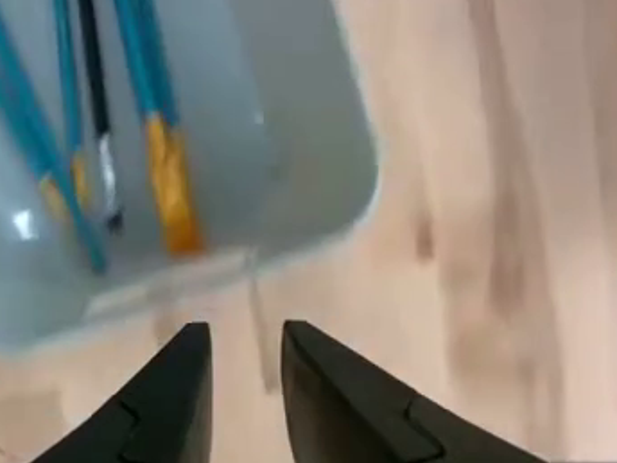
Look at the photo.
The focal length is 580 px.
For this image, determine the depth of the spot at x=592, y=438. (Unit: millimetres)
313 millimetres
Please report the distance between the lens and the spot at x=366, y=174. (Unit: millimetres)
204 millimetres
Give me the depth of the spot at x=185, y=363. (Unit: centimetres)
8.3 centimetres
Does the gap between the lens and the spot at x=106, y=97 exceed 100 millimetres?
Yes
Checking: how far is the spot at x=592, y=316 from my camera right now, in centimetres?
31.1 centimetres
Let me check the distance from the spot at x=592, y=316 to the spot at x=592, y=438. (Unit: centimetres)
6.2 centimetres
